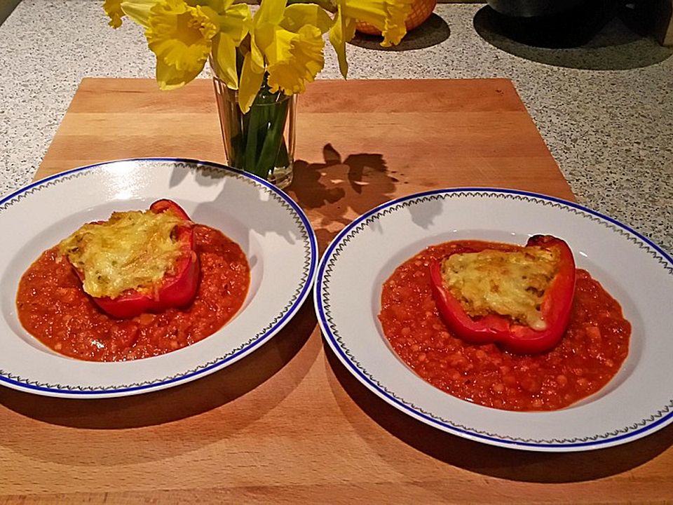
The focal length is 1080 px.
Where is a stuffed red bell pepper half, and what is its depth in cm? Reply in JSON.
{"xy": [508, 294], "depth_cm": 67.7}
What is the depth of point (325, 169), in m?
0.86
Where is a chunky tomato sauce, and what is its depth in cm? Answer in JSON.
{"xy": [496, 365], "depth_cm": 66.4}
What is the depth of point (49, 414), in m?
0.65
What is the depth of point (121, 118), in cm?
92.5
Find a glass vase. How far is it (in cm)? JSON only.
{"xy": [259, 133], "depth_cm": 78.3}
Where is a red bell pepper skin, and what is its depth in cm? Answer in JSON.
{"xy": [505, 325], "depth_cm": 66.9}
